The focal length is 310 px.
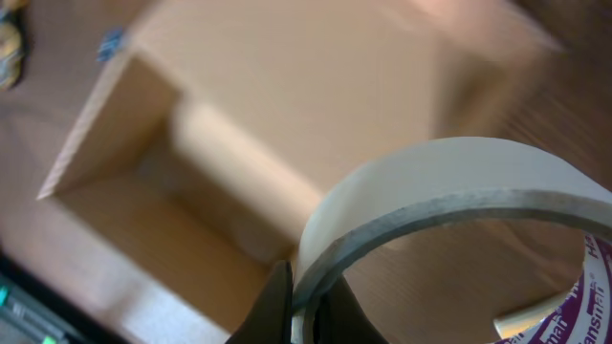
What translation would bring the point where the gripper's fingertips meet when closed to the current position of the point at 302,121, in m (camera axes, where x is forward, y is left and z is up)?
(0.094, 0.000, 0.064)

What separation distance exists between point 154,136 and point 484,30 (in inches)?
12.16

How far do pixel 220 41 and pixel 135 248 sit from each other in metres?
0.176

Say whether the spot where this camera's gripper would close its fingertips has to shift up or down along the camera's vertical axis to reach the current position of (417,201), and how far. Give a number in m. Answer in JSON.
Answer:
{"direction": "up", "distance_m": 0.029}

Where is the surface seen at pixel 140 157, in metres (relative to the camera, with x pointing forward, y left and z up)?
(0.310, 0.163, 0.013)

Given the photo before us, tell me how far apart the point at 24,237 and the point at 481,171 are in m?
0.483

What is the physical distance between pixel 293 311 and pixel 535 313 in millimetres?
324

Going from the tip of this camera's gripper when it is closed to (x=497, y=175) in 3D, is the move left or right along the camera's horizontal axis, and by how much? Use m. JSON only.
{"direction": "right", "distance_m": 0.039}

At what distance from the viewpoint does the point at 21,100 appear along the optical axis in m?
0.320

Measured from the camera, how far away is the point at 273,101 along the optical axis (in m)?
0.189

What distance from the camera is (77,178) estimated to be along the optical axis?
0.239m

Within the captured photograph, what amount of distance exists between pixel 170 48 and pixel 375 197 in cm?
17.0

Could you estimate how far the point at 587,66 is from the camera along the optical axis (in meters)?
0.245

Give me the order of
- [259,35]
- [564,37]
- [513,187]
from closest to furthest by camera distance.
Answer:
[513,187] → [259,35] → [564,37]

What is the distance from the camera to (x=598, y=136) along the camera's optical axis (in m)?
0.256

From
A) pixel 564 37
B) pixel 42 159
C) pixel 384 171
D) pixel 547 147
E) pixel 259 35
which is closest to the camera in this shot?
pixel 384 171

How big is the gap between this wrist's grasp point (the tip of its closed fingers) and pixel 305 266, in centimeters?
2.3

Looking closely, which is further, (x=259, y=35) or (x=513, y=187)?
(x=259, y=35)

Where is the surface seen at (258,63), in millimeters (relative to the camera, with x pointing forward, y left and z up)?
(186, 27, 64)

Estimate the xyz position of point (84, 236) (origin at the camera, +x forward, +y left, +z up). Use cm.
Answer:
(35.3, 25.1, -7.6)

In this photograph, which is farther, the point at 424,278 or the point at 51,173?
the point at 51,173

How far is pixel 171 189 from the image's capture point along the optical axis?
319 millimetres

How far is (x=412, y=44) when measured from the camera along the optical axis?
183 millimetres

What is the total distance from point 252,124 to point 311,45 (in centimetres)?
5.9

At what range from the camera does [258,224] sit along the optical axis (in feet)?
1.034

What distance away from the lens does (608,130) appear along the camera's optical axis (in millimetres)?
254

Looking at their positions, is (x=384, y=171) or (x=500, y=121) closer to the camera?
(x=384, y=171)
